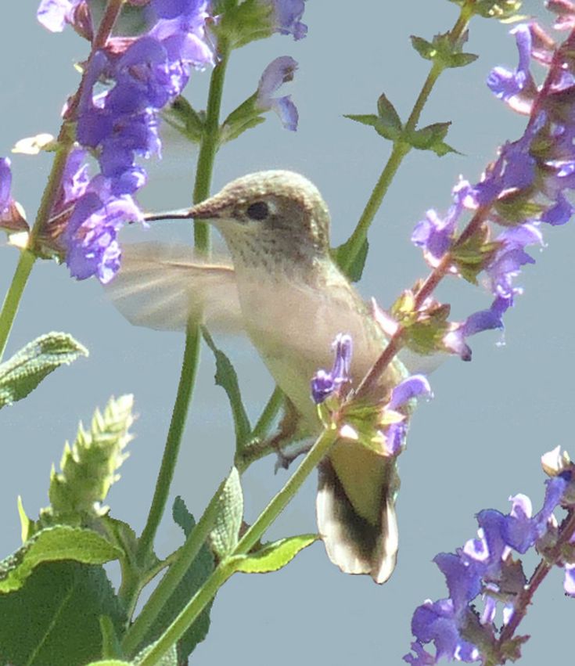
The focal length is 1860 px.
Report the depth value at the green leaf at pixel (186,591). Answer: Roughly 32.1 centimeters.
